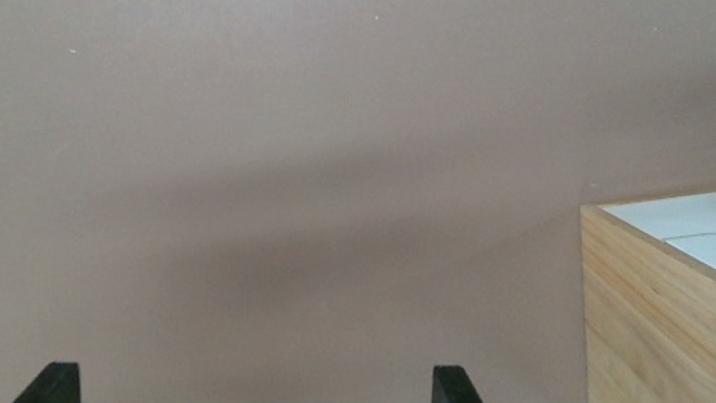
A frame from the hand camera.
Are the gripper fingertips closer than 18 cm to the box at pixel (684, 280)? Answer: nope
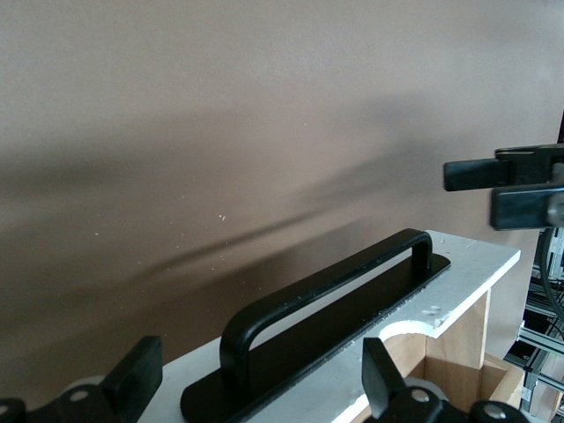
Are the gripper fingertips closer than 5 cm to the handle at pixel (270, 308)? Answer: yep
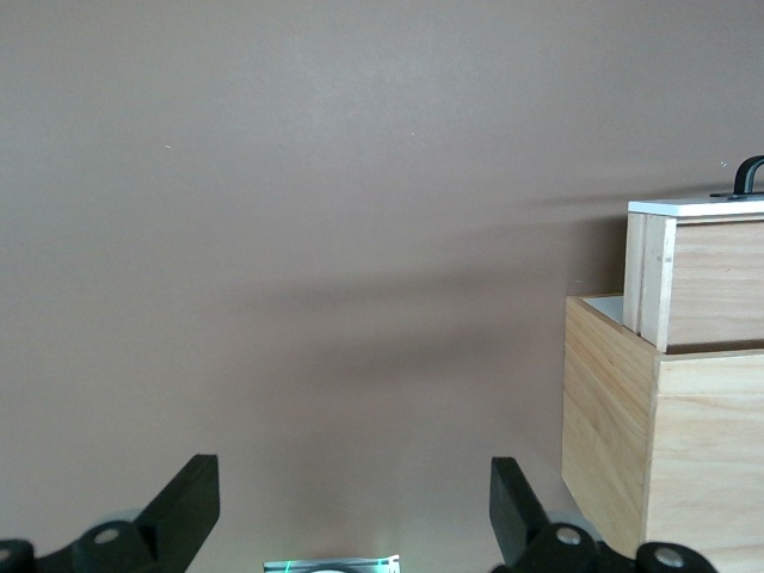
Are the gripper fingertips closer than 65 cm to the box at pixel (694, 285)? Answer: yep
